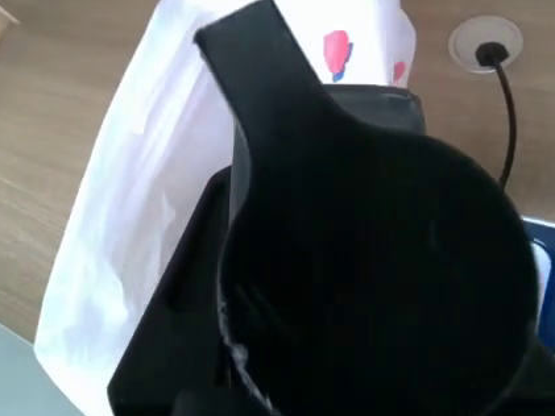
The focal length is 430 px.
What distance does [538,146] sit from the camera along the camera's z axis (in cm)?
32.5

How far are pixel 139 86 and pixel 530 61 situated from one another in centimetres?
31.6

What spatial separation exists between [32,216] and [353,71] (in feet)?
1.185

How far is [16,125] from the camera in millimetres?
502

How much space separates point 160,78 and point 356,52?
14.9cm

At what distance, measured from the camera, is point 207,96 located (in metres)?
0.375

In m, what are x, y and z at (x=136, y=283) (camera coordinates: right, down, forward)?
(-0.112, 0.060, 0.338)

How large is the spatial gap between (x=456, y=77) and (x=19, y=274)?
1.476ft

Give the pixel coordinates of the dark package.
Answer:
(376, 244)

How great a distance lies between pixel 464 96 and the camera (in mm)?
358

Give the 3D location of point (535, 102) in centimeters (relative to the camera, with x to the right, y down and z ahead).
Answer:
(20.4, -8.4, 33.9)

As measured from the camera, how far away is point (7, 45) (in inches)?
22.42

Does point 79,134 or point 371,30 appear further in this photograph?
point 79,134

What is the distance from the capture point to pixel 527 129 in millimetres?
332

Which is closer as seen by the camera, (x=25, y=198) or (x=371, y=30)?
(x=371, y=30)

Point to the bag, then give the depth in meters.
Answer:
[178, 165], 0.375 meters

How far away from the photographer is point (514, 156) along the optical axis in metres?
0.327

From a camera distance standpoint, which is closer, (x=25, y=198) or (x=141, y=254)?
(x=141, y=254)

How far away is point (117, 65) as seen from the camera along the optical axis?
1.618 ft
